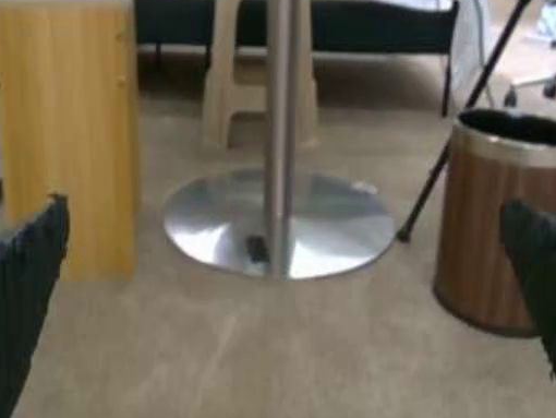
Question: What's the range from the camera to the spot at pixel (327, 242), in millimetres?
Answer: Depth: 1156 mm.

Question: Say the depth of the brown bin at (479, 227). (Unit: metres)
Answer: The camera is 0.905 m from the brown bin at (479, 227).

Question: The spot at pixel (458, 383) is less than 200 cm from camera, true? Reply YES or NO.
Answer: YES

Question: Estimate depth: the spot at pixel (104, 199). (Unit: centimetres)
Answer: 96.7 cm from the camera.

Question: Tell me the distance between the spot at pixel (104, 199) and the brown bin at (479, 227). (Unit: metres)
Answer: About 0.662 m, straight-line.

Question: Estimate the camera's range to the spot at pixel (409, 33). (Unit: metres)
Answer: Somewhere near 2.265 m.

